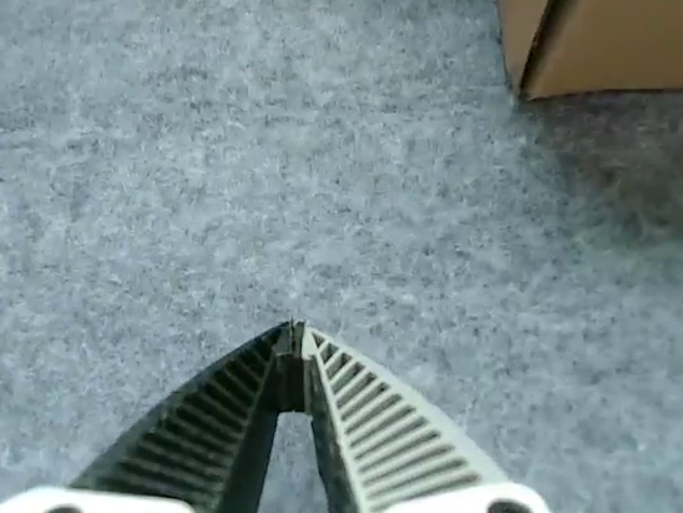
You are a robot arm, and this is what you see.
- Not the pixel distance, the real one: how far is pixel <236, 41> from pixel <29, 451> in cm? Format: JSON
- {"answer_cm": 12.4}
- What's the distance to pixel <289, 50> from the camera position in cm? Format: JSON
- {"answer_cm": 16.2}
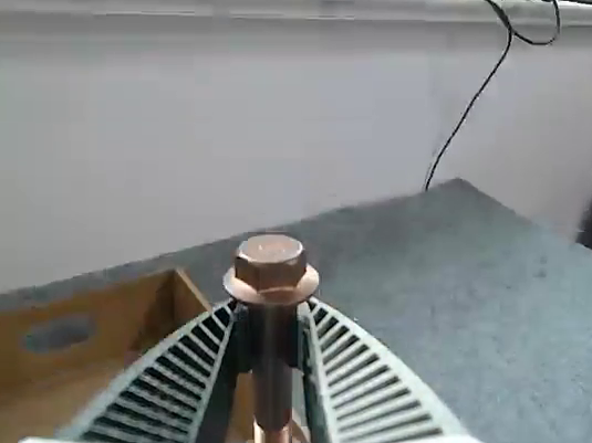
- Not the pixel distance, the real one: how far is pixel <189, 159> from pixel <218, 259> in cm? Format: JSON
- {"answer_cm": 10.8}
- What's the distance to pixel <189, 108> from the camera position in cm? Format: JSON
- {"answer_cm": 47.2}
